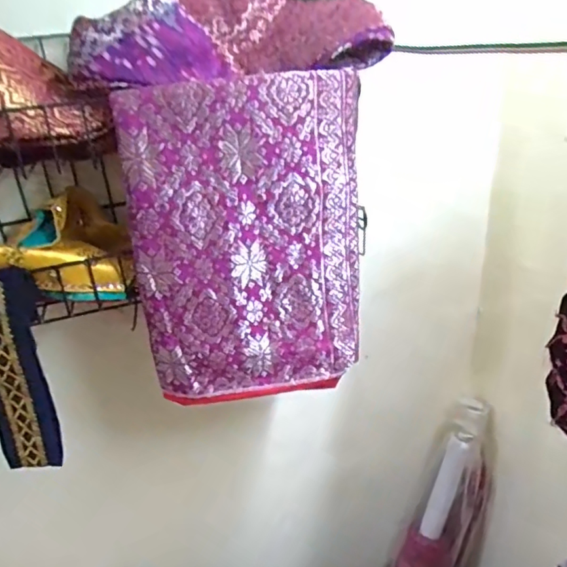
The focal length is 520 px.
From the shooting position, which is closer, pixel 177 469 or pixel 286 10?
pixel 286 10

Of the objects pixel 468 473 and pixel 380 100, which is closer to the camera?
pixel 380 100

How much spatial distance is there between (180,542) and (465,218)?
614 millimetres

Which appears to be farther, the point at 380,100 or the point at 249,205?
the point at 380,100

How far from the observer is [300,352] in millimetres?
506

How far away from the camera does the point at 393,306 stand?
0.719m

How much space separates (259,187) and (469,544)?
68.8cm

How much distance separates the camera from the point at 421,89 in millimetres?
614

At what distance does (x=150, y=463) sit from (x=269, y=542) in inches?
10.63

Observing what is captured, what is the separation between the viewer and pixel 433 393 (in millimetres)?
811

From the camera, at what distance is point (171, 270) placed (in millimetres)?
448

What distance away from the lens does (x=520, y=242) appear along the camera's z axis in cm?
64.0

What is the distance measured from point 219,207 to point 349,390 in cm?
40.3

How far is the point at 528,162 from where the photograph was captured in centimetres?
60.4

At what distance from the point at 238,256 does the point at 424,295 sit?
35.7 centimetres

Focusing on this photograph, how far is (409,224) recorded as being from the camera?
67.8 cm

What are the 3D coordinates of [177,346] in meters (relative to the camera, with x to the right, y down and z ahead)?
(-0.098, 0.059, 0.482)

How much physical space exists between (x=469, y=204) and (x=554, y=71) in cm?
18.8

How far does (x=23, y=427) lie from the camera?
45.4 centimetres

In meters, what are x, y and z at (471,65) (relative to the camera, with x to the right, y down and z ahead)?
(0.222, -0.259, 0.614)

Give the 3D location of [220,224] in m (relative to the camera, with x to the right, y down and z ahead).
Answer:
(-0.054, -0.051, 0.450)

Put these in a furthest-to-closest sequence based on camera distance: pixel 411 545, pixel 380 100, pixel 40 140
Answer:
pixel 411 545
pixel 380 100
pixel 40 140

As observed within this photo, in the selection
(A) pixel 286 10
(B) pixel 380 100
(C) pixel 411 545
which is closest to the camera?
(A) pixel 286 10
